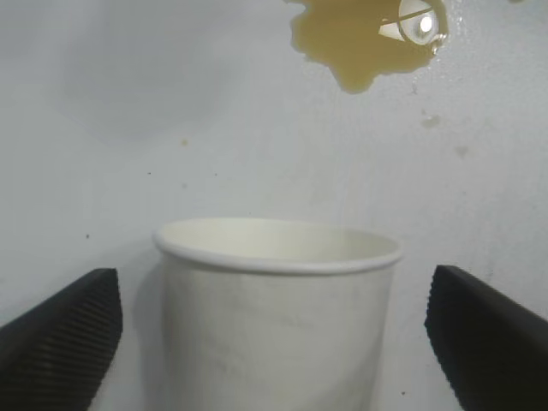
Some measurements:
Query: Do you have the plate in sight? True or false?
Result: False.
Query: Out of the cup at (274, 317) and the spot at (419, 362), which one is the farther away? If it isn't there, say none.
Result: The spot at (419, 362).
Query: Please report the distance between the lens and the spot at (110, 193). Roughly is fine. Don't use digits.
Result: Sixteen centimetres.
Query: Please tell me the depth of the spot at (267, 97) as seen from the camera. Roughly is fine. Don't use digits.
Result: Sixteen centimetres.
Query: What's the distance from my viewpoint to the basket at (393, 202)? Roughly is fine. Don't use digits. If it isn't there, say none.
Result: none
